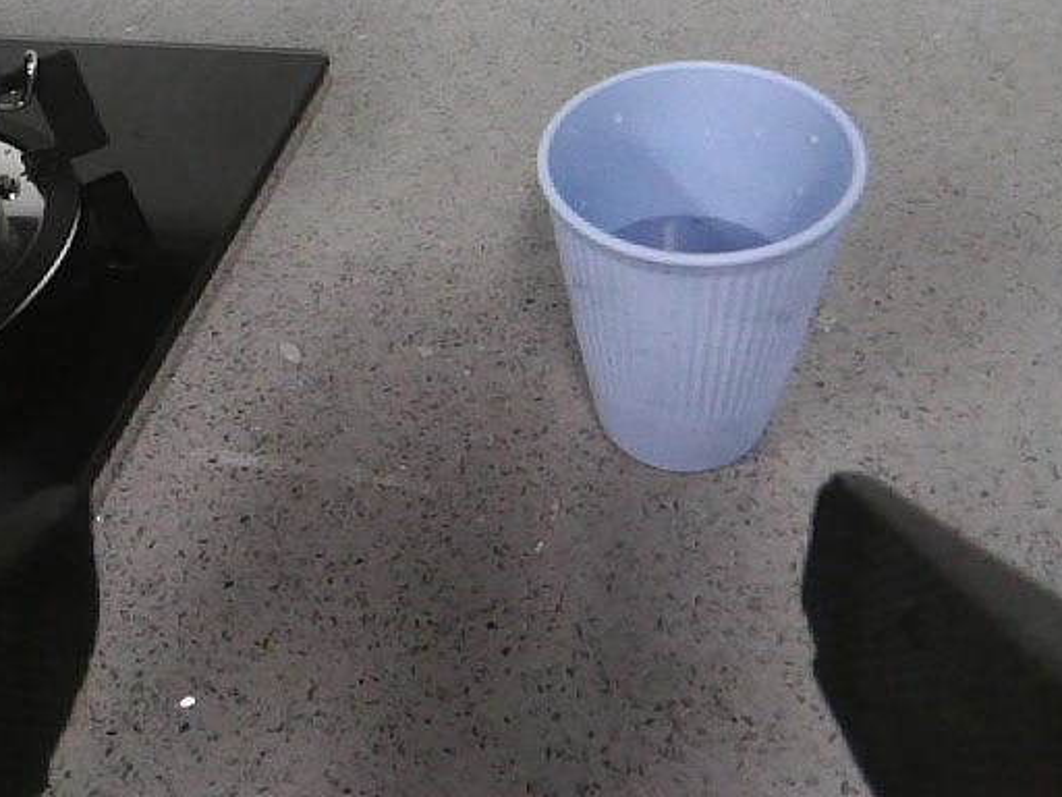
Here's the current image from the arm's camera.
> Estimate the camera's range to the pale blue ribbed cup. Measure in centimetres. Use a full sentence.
The distance between the lens and the pale blue ribbed cup is 30.0 centimeters.
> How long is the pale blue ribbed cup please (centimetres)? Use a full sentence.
The real-world length of the pale blue ribbed cup comes to approximately 11.4 centimeters.
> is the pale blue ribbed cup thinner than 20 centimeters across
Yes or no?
yes
